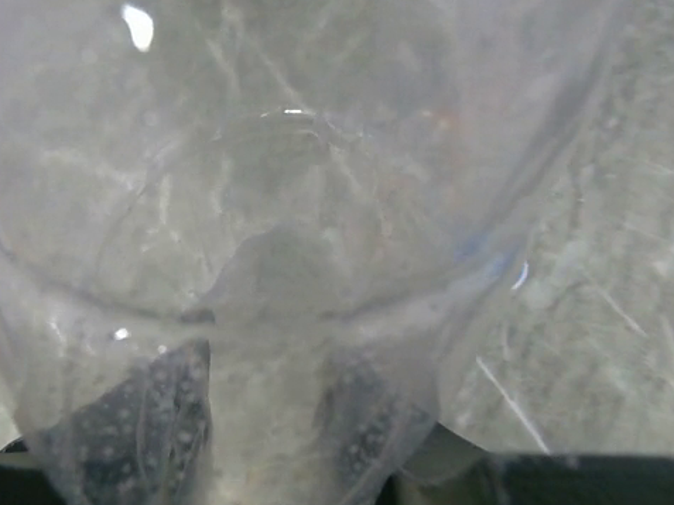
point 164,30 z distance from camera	34 cm.
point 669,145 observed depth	33 cm.
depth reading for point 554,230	31 cm.
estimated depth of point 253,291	29 cm.
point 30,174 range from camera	32 cm.
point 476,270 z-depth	30 cm.
